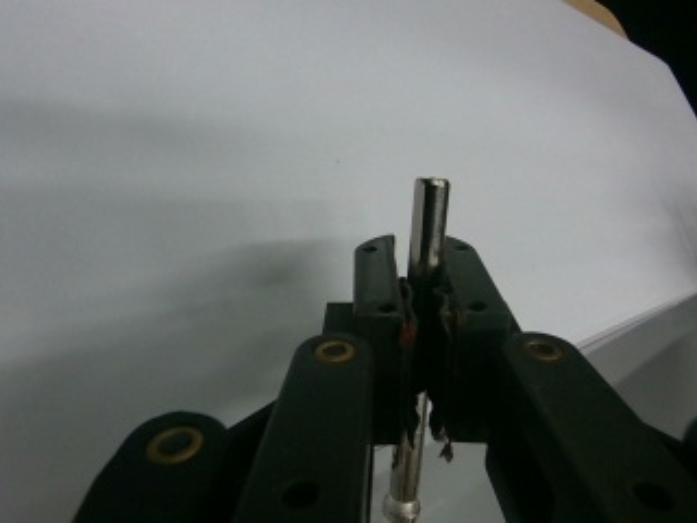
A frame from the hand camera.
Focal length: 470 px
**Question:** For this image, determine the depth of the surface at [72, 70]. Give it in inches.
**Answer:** 4.2

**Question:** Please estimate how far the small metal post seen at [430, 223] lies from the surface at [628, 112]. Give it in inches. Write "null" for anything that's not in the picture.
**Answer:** 13.7

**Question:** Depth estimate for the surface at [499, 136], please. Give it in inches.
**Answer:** 8.3

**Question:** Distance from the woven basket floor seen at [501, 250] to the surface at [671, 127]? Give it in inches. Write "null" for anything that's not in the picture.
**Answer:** null

